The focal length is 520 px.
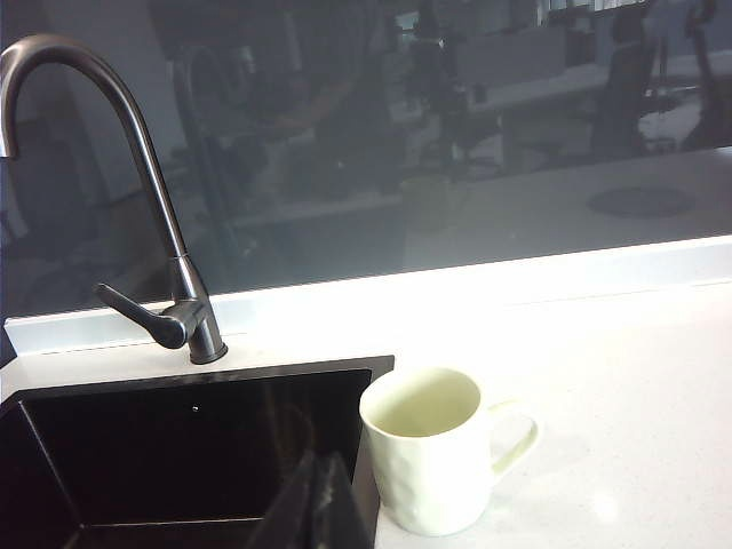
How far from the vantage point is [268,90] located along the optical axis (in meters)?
0.632

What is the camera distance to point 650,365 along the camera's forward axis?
1.691ft

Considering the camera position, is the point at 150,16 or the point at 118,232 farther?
the point at 118,232

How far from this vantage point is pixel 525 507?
38.4 centimetres

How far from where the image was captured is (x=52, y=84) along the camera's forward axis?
0.653 m

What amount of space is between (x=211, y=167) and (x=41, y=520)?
459mm

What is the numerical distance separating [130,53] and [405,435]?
54.9 centimetres

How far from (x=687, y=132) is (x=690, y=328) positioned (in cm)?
23.2

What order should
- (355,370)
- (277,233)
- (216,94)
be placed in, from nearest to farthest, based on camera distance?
(355,370) → (216,94) → (277,233)

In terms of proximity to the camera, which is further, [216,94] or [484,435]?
[216,94]

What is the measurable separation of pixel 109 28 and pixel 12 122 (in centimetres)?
26.5

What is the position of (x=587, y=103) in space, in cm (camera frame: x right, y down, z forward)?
(25.0, -19.8, 61.0)

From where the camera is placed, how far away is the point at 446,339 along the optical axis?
2.056 feet

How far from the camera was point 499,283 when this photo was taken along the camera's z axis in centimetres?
67.2

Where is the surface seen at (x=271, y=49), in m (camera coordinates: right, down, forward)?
(-0.119, -0.263, 0.615)

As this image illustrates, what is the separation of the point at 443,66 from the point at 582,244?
0.283 meters

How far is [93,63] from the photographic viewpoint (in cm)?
52.2

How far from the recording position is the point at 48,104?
663 millimetres

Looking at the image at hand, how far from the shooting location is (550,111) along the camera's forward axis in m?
0.616

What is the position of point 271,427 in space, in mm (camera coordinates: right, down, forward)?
(-115, 176, 596)

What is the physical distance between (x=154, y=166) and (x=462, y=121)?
14.35 inches

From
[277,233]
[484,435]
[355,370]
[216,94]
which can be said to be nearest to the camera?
[484,435]
